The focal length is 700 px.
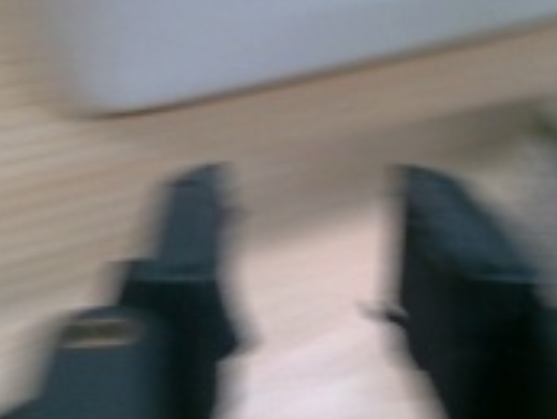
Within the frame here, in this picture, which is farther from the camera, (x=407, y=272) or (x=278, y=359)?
(x=278, y=359)

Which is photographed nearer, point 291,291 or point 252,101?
point 291,291

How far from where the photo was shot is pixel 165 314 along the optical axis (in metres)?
0.077

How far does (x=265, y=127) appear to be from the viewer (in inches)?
8.03

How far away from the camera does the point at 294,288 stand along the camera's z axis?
0.171m

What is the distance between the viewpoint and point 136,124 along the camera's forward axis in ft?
0.651

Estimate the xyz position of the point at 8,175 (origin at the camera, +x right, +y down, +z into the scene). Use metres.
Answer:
(-0.071, -0.009, 0.179)

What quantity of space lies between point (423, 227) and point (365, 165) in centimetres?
11.2

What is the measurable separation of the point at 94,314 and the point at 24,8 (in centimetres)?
17.7

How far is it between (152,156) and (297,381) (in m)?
0.075

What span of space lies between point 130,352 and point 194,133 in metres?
0.135

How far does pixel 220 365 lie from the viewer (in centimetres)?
8.2

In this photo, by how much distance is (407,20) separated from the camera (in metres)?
0.212

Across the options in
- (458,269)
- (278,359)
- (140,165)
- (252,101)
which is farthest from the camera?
(252,101)

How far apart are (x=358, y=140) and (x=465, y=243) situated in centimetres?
12.5

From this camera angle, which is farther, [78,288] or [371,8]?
[371,8]

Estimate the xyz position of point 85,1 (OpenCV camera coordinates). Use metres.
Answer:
(-0.045, -0.048, 0.161)

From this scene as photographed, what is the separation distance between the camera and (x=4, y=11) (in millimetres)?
219

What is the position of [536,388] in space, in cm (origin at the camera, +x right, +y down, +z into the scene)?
(2.7, 1.9, 7.5)

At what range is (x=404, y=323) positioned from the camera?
0.097 m

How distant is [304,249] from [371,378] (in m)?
0.037

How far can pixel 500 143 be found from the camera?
216mm

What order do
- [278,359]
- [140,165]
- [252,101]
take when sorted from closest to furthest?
1. [278,359]
2. [140,165]
3. [252,101]
